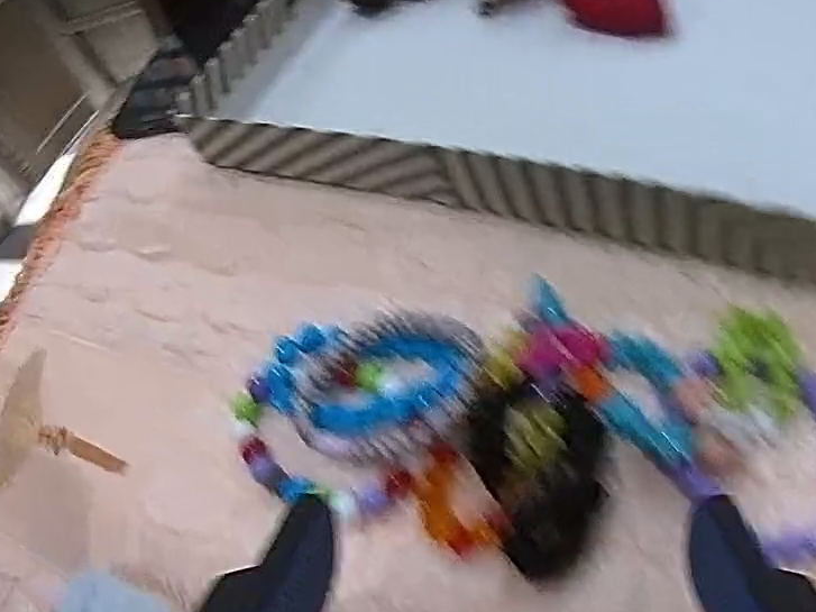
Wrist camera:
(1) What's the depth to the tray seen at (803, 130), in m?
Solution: The tray seen at (803, 130) sits about 0.243 metres away.
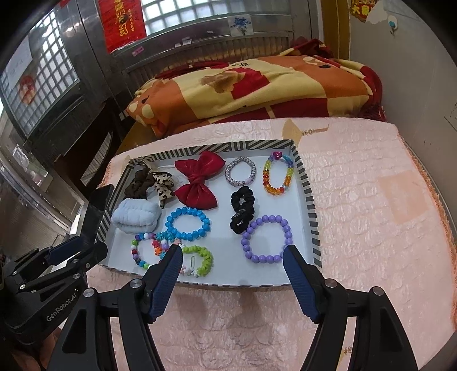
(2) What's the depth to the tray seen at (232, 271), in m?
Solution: The tray seen at (232, 271) sits about 0.206 metres away.
